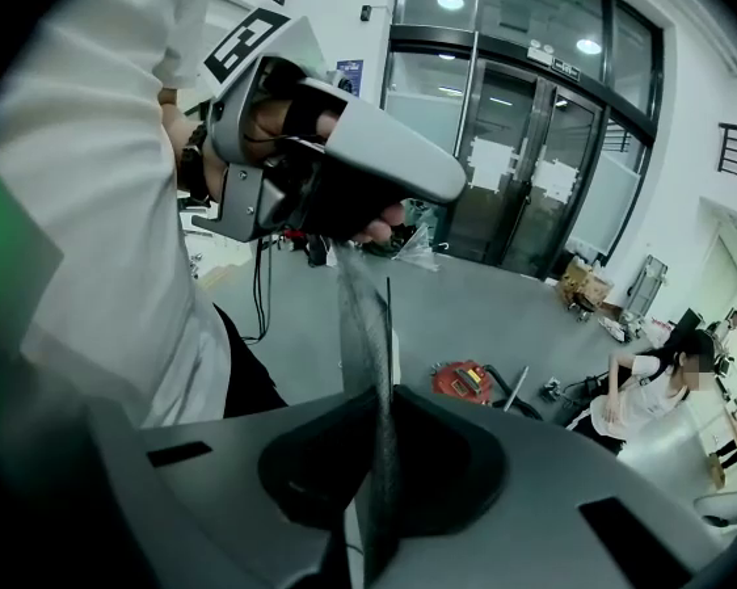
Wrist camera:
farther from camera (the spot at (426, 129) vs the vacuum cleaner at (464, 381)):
the spot at (426, 129)
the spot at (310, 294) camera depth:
1.78 m
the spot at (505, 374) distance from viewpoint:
1.18 m
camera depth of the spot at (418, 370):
1.23 m
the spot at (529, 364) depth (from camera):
1.23 m
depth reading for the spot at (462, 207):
2.18 m
